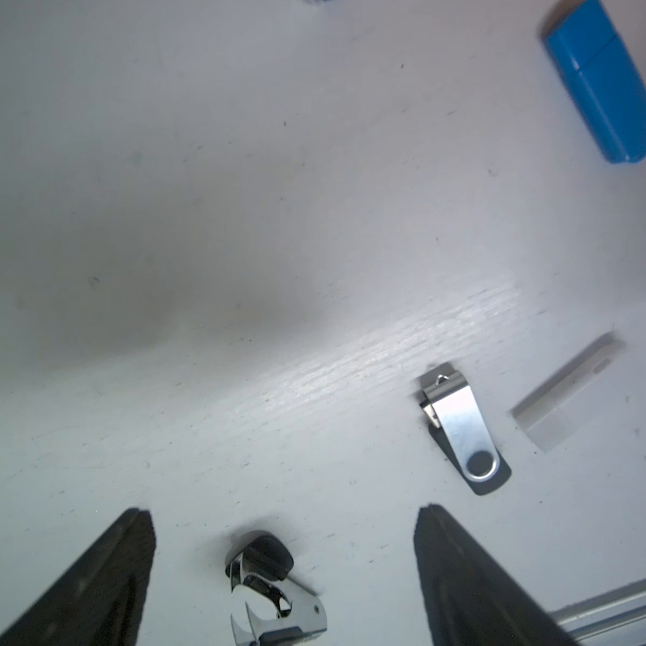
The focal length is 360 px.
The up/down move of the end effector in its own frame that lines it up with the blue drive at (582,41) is 11 cm up.
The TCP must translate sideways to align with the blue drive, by 9 cm to the right.
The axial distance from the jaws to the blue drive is 8 cm.
